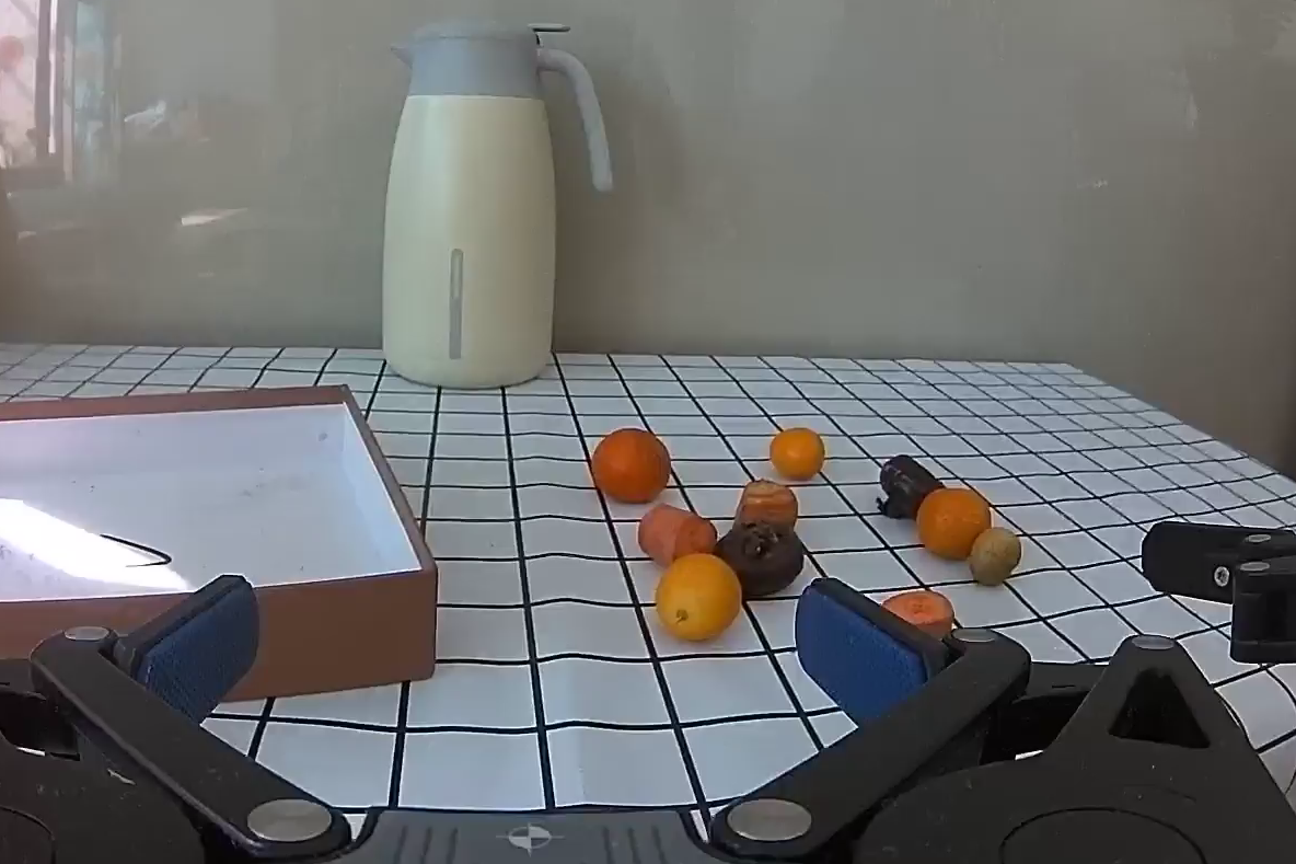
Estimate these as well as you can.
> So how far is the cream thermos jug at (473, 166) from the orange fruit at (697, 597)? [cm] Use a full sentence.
The distance of the cream thermos jug at (473, 166) from the orange fruit at (697, 597) is about 36.2 centimeters.
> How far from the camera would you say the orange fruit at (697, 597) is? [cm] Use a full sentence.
Seen from the camera, the orange fruit at (697, 597) lies at a depth of 29.9 centimeters.
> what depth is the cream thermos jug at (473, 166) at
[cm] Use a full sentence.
The cream thermos jug at (473, 166) appears at a camera distance of 55.6 centimeters.
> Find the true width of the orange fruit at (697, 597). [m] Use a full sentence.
A gripper closing on the orange fruit at (697, 597) needs an opening of about 0.034 meters.
